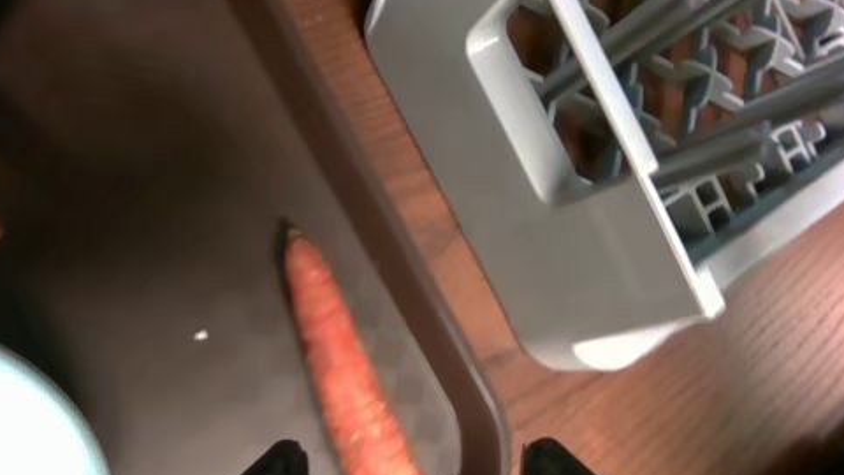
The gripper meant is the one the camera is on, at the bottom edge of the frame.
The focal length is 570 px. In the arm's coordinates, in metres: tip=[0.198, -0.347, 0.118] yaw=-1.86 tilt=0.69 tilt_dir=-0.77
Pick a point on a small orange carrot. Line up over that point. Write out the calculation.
Small orange carrot: at (357, 412)
Going straight down, the gripper lands at: (285, 403)
Error right in the picture ~ 0.021 m
Error up in the picture ~ -0.001 m
Picture right, in the arm's axes = (cos(yaw), sin(yaw)) = (cos(-1.86), sin(-1.86)) = (-0.285, -0.958)
Picture up, in the arm's axes = (-sin(yaw), cos(yaw)) = (0.958, -0.285)
Move = error right * picture right + error up * picture up = 0.021 * (-0.285, -0.958) + (-0.001) * (0.958, -0.285) = (-0.007, -0.020) m
Target = tip + move = (0.198, -0.347) + (-0.007, -0.020) = (0.191, -0.367) m
Distance to move = sqrt((-0.007)**2 + (-0.020)**2) = 0.021 m
Already lined up (within 0.02 m)? 0.021 >= 0.02, so no
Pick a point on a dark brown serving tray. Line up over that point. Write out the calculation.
Dark brown serving tray: at (451, 373)
Going straight down, the gripper lands at: (285, 403)
Error right in the picture ~ 0.063 m
Error up in the picture ~ 0.012 m
Picture right, in the arm's axes = (cos(yaw), sin(yaw)) = (cos(-1.86), sin(-1.86)) = (-0.285, -0.958)
Picture up, in the arm's axes = (-sin(yaw), cos(yaw)) = (0.958, -0.285)
Move = error right * picture right + error up * picture up = 0.063 * (-0.285, -0.958) + 0.012 * (0.958, -0.285) = (-0.006, -0.064) m
Target = tip + move = (0.198, -0.347) + (-0.006, -0.064) = (0.192, -0.411) m
Distance to move = sqrt((-0.006)**2 + (-0.064)**2) = 0.064 m
Already lined up (within 0.02 m)? 0.064 >= 0.02, so no
